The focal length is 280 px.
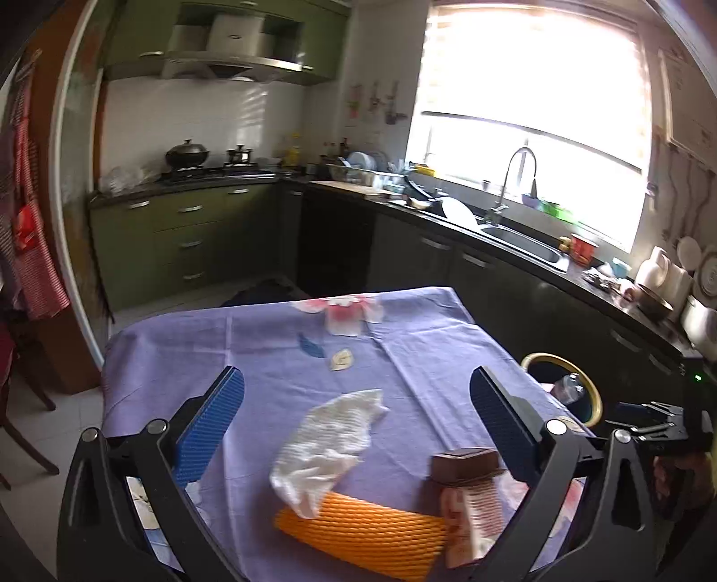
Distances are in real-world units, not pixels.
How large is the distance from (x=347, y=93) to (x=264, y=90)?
0.678 meters

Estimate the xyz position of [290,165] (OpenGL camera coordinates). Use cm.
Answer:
(-54.2, 105.5, -206.7)

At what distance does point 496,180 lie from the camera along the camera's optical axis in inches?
51.66

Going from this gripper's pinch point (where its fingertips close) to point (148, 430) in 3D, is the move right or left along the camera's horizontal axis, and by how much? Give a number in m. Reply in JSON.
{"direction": "left", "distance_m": 0.061}

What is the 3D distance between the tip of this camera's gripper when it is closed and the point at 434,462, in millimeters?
169

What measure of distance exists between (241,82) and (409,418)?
2.375m

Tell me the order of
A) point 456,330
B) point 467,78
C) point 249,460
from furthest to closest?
point 467,78 > point 456,330 > point 249,460

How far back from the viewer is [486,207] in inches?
52.33

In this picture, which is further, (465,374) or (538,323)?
(538,323)

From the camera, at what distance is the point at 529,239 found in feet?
3.533

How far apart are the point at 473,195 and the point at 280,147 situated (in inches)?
64.06

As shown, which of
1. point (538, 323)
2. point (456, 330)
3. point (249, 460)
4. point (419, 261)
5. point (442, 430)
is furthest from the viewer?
point (419, 261)

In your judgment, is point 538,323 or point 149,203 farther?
point 149,203

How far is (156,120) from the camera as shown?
4.103 ft

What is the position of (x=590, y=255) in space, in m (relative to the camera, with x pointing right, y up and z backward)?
(1.049, 0.171, -0.898)

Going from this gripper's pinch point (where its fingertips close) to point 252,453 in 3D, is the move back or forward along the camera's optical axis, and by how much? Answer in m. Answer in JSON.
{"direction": "forward", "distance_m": 0.108}

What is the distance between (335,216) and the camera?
1.386 meters

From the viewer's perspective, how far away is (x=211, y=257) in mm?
1599

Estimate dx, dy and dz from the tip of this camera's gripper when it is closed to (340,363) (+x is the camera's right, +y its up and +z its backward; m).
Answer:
(-0.022, -0.065, -0.253)

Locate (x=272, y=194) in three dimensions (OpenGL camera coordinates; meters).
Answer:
(-0.559, 0.660, -1.711)

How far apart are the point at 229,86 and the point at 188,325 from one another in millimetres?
2100

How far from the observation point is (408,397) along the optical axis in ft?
1.125

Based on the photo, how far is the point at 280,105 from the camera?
185.9 centimetres

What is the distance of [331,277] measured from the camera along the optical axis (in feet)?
5.067

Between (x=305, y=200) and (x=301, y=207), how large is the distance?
0.063 metres

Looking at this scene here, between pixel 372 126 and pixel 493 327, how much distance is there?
1.582m

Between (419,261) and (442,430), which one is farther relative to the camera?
(419,261)
